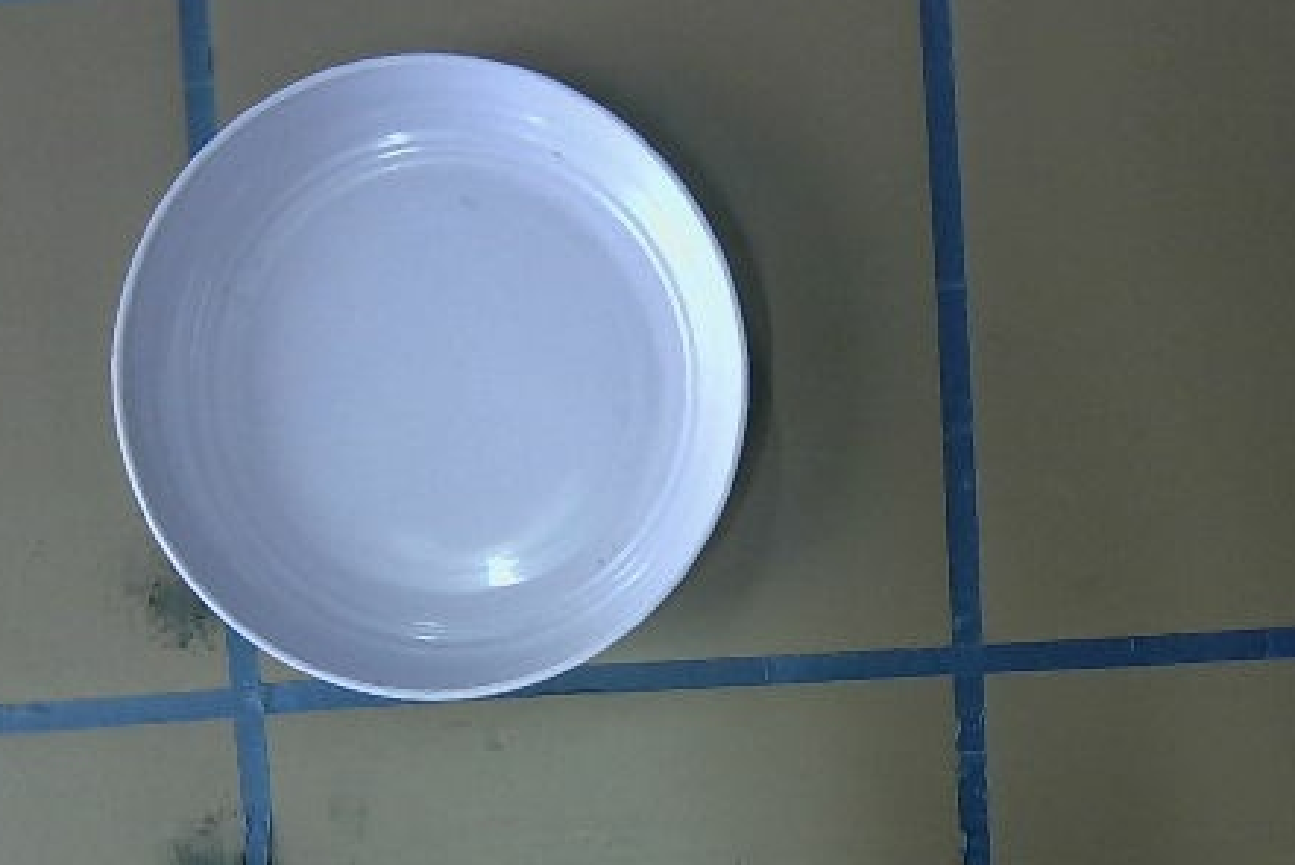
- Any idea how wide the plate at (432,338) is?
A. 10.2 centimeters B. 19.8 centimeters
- B
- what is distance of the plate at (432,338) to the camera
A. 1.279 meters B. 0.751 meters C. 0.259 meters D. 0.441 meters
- D
